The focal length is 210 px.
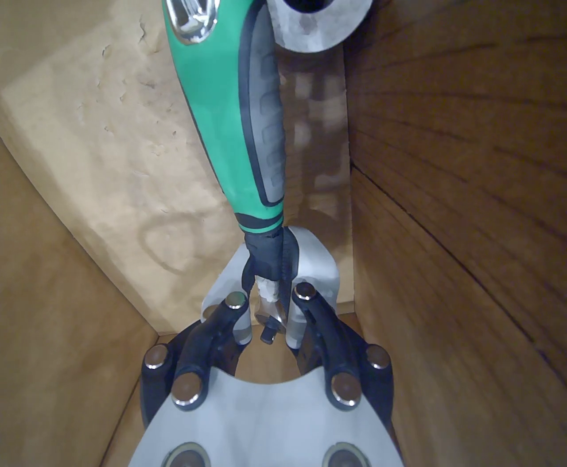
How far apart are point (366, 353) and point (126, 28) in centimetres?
18.4

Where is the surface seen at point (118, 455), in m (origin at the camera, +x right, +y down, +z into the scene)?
(-0.125, 0.172, 0.151)

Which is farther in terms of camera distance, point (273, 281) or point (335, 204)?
point (335, 204)

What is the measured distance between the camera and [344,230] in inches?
6.35

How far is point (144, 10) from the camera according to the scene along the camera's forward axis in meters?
0.095

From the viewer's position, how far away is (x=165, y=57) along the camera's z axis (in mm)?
106

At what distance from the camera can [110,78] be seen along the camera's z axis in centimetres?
11.1

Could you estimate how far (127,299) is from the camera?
0.206 meters

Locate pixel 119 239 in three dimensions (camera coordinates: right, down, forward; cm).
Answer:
(-13.0, 0.4, 17.2)

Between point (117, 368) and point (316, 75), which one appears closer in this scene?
point (316, 75)

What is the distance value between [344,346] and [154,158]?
15.0cm

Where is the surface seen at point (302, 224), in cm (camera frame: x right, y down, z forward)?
(1.7, -0.6, 15.8)

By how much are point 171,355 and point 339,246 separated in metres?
0.133

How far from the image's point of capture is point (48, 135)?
0.128 m

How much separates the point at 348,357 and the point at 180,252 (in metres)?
0.158

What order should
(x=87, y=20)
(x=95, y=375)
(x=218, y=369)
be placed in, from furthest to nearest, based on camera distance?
(x=95, y=375) > (x=87, y=20) > (x=218, y=369)

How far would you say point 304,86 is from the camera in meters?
0.110

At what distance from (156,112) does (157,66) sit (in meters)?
0.024

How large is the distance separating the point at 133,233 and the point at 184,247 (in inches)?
1.64

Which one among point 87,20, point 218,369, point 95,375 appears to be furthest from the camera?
point 95,375

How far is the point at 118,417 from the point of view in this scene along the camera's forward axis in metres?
0.171

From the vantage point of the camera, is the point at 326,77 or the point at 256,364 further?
the point at 256,364

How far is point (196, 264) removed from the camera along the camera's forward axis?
0.615ft
